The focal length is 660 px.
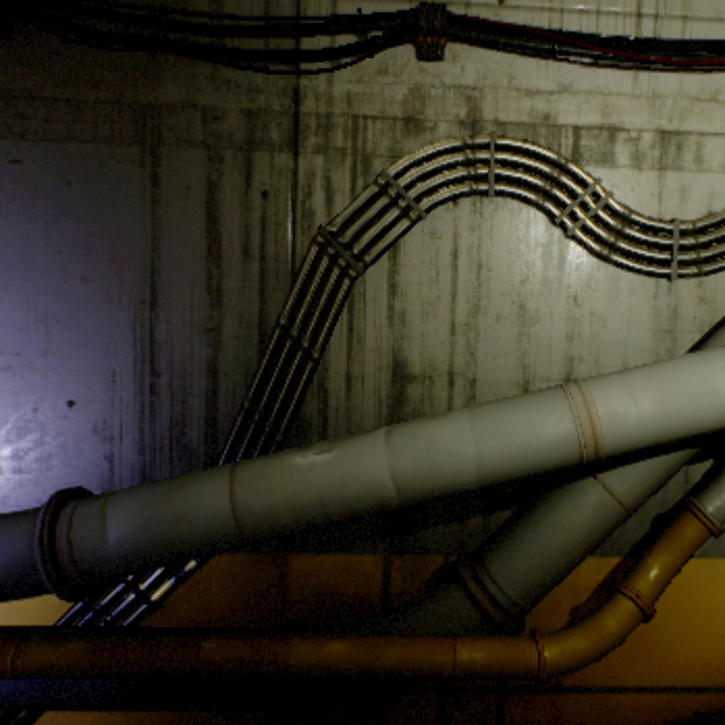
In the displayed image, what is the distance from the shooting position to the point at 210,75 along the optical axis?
492 centimetres

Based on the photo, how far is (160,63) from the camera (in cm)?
495

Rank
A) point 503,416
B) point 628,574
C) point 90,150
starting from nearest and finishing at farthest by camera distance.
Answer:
point 503,416, point 628,574, point 90,150

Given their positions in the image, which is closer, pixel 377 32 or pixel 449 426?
pixel 449 426

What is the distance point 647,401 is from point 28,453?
4354 millimetres

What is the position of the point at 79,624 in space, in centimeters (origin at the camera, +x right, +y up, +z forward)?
(-197, -188, 530)

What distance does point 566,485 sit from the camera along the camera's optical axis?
4.28 metres

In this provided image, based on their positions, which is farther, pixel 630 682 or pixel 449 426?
pixel 630 682

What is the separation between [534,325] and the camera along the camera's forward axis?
479 cm

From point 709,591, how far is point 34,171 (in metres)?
5.85

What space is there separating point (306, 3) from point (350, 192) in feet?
4.46

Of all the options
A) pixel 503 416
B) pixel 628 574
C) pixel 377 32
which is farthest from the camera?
pixel 377 32

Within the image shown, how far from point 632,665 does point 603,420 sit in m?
2.52

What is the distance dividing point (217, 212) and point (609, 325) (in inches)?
117

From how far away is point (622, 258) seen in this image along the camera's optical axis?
4.59 metres

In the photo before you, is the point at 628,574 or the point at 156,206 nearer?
the point at 628,574

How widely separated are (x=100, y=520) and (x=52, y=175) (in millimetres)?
2554

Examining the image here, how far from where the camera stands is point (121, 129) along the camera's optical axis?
503cm

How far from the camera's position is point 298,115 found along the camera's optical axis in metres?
4.87

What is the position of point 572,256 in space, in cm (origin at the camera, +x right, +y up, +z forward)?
(157, 79, 471)

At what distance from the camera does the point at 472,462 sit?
12.2ft

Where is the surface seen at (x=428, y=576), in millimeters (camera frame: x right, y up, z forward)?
(535, -1612, 5056)

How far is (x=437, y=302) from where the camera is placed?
16.0 feet
